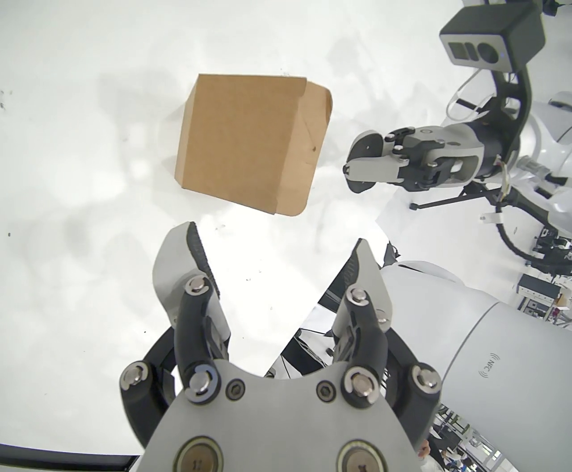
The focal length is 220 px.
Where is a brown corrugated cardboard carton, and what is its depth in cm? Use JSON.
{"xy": [253, 135], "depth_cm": 14.0}
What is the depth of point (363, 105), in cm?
31.2
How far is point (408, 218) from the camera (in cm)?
162.3
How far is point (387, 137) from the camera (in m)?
0.211
